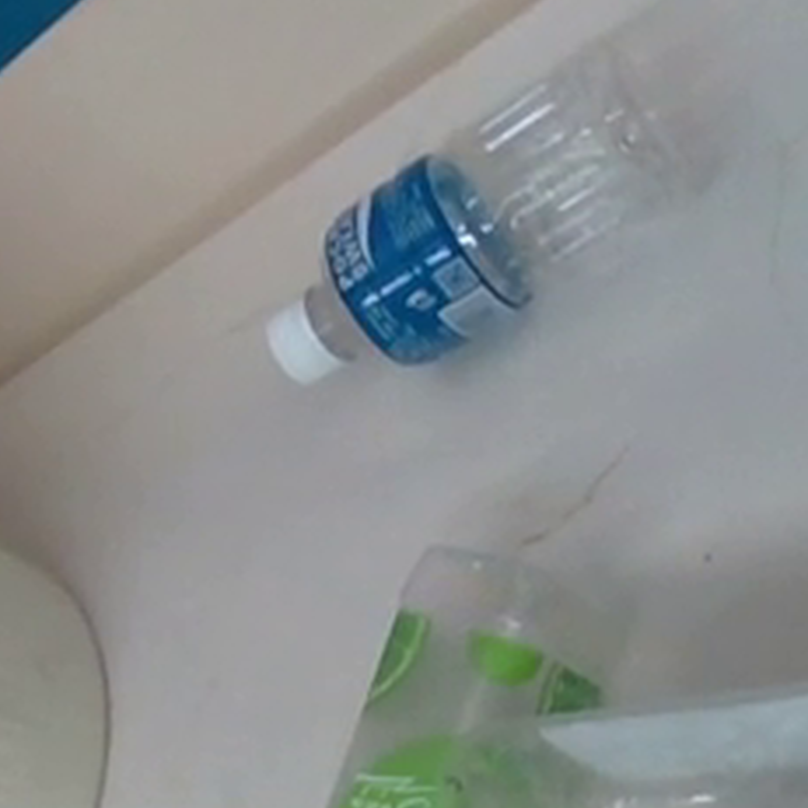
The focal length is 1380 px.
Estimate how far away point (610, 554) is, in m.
0.45
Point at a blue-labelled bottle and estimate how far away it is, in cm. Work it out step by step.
Position in the image: (522, 197)
Edge pixels: (278, 362), (648, 117)
Size in pixels = √((648 − 278)² + (362 − 117)²) = 444 px
True size ≈ 15.7 cm
Distance = focal length × true size ÷ size in pixels = 1380 × 15.7 ÷ 444 = 48.8 cm
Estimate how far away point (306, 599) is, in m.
0.53
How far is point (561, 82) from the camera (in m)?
0.45
